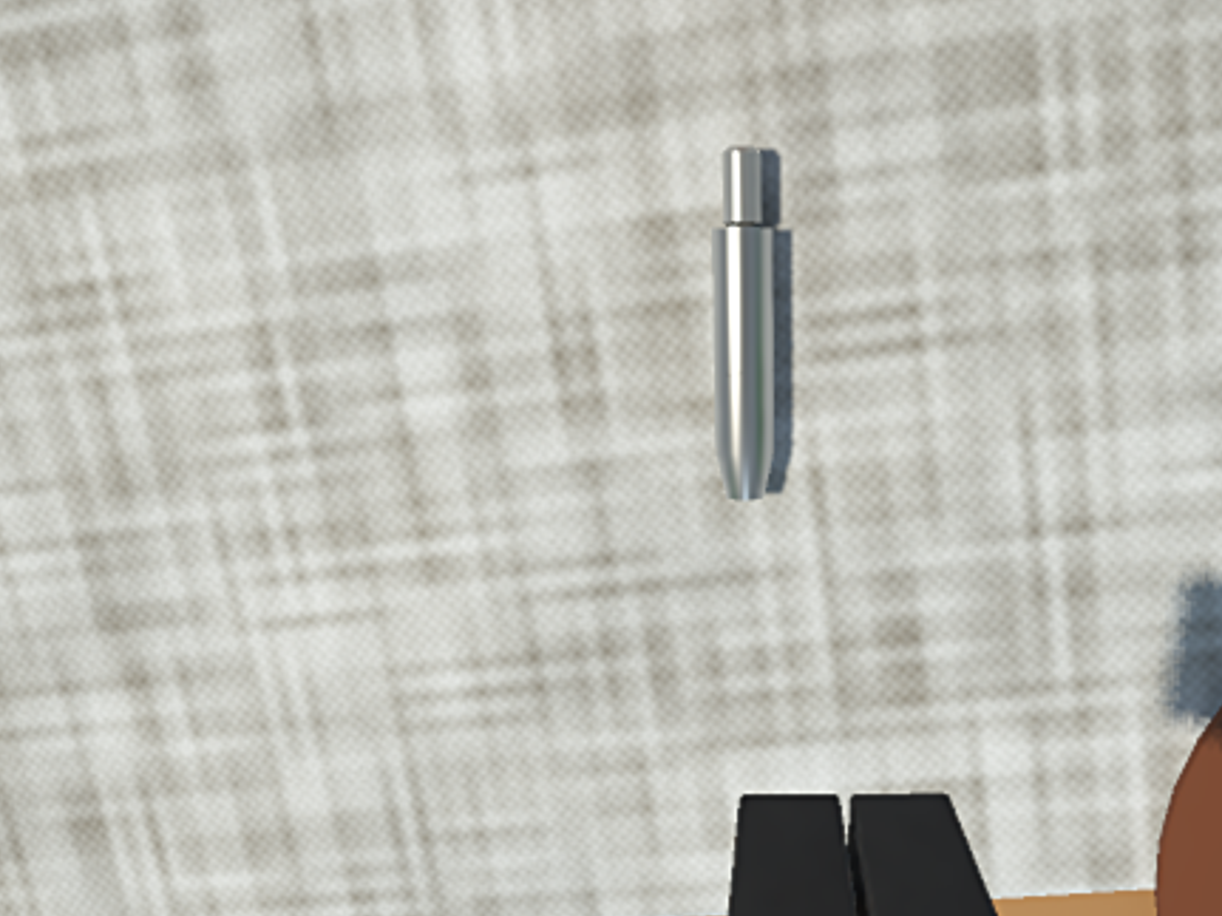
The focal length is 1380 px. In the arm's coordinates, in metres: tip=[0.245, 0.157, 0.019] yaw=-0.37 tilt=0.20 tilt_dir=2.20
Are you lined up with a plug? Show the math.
Plug: at (744, 330)
Going straight down, the gripper lands at: (903, 627)
Gap right in the picture ~ -0.024 m
Gap up in the picture ~ 0.044 m
Picture right, in the arm's axes = (cos(yaw), sin(yaw)) = (cos(-0.37), sin(-0.37)) = (0.932, -0.362)
Picture up, in the arm's axes = (-sin(yaw), cos(yaw)) = (0.362, 0.932)
Move = gap right * picture right + gap up * picture up = -0.024 * (0.932, -0.362) + 0.044 * (0.362, 0.932) = (-0.006, 0.050) m
Target = tip + move = (0.245, 0.157) + (-0.006, 0.050) = (0.239, 0.207) m
Length of the move = sqrt((-0.006)**2 + 0.050**2) = 0.050 m
Lined up (within 0.02 m)? 0.050 >= 0.02, so no
